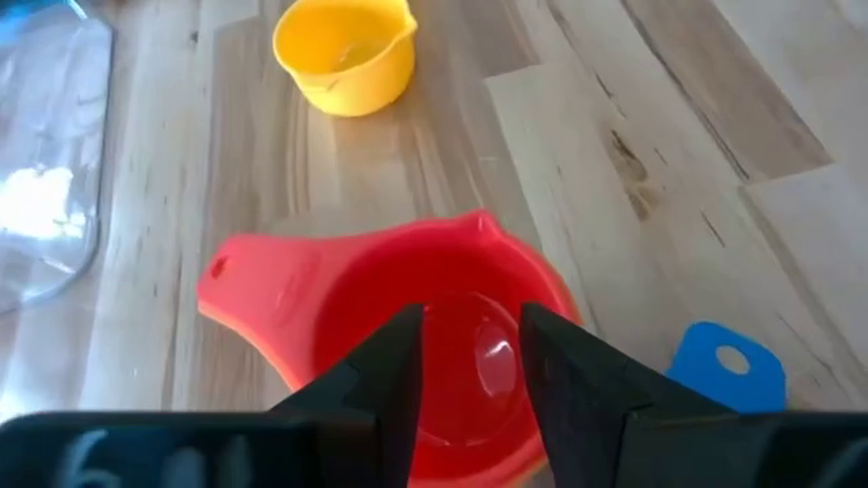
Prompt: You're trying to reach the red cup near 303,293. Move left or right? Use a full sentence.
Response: The red cup near 303,293 lies to the gripper's left.

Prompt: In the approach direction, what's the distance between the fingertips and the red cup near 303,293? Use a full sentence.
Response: Moving straight along its axis, the tool tip reaches the level of the red cup near 303,293 after 34 mm.

